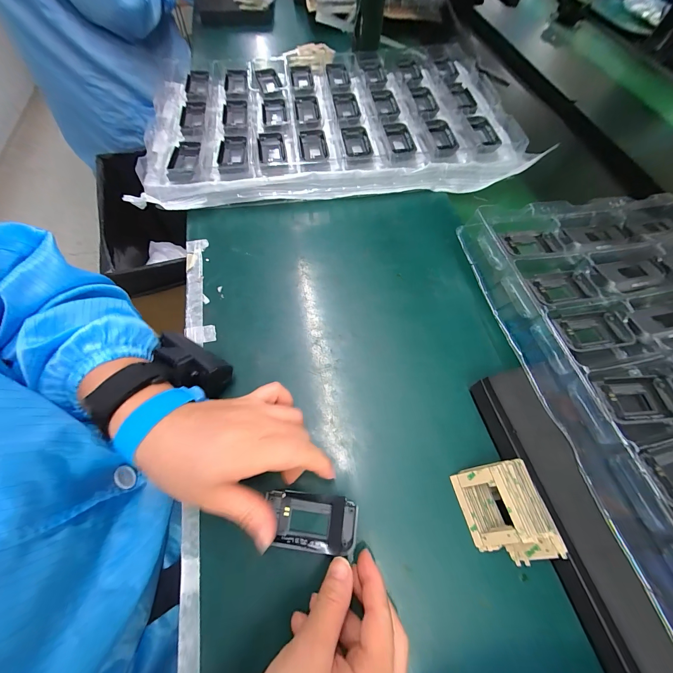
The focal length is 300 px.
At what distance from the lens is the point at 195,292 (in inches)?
13.32

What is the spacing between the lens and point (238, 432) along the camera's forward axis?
20.5cm

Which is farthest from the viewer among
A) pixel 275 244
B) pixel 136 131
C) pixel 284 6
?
pixel 136 131

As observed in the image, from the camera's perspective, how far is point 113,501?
0.237 meters

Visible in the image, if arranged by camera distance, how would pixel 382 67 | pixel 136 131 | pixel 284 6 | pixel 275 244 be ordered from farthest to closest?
pixel 136 131, pixel 284 6, pixel 382 67, pixel 275 244

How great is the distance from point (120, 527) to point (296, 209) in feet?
1.277

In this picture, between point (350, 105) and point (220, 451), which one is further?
point (350, 105)

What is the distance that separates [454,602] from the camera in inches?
8.70

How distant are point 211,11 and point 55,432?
72.9 centimetres

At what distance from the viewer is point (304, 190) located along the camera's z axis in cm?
38.9

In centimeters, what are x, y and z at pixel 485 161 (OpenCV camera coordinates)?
(20.2, -23.6, 39.9)

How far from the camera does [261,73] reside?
466 mm

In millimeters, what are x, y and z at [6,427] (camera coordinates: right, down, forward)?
(-178, 49, 160)

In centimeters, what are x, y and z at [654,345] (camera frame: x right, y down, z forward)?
(28.8, 0.9, 26.7)

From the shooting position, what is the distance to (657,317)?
0.282 metres

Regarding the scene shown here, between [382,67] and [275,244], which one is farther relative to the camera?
[382,67]

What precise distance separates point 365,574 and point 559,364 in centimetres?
23.8

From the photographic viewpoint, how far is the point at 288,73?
0.465 meters

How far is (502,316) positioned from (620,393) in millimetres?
109

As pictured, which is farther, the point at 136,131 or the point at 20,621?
the point at 136,131

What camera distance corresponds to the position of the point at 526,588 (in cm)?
22.2

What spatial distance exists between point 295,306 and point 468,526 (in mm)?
262

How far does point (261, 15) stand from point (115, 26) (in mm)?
248
